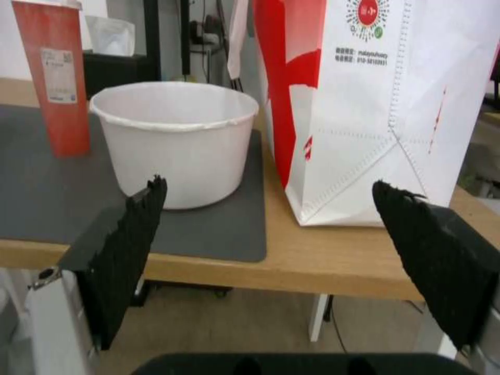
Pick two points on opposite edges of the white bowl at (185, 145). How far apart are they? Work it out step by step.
Real span ~ 18.1 cm
Opposite edges: (108, 145), (248, 145)
Span in the image = 248 - 108 = 140 px
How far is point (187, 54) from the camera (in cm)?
147.5
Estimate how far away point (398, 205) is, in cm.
10.6
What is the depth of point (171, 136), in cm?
28.4
